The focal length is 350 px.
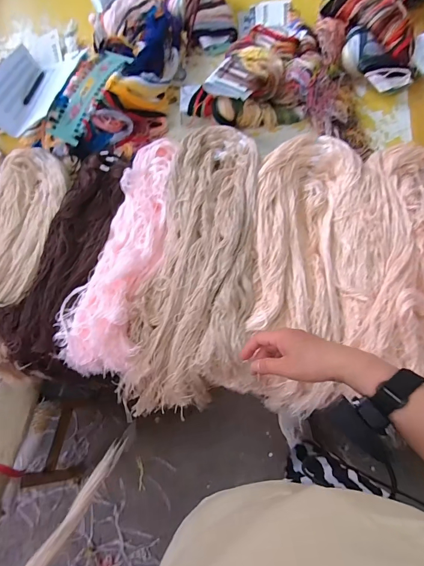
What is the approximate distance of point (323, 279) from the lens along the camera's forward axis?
65.7 centimetres

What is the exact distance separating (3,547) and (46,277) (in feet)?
3.087

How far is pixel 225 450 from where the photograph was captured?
3.967 ft

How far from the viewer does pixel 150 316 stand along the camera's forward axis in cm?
62.5

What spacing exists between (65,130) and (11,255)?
0.298 metres

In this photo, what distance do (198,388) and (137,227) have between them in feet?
1.126

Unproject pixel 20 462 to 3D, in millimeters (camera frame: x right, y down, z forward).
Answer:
(-430, 404, 749)

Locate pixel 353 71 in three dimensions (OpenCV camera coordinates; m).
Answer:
(0.345, -0.515, 0.925)

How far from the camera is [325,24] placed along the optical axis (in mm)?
934

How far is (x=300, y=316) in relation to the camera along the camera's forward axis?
2.000 ft

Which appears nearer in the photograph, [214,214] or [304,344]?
[304,344]

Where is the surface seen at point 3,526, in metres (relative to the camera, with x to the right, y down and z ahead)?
(-0.686, 0.802, 1.077)

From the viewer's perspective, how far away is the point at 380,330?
0.594 m

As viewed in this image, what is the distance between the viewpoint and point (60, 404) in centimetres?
103.2

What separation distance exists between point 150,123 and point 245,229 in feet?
1.255

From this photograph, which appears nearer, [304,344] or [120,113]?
[304,344]

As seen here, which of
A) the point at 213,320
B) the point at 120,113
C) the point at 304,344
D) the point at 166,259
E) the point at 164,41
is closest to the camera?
the point at 304,344

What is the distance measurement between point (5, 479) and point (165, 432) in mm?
557

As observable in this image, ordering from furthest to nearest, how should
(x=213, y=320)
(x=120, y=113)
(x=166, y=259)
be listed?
(x=120, y=113) → (x=166, y=259) → (x=213, y=320)

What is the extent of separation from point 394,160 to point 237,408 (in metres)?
0.909

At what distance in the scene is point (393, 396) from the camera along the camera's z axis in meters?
0.350

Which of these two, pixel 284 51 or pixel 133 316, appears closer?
pixel 133 316

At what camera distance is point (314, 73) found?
825 mm
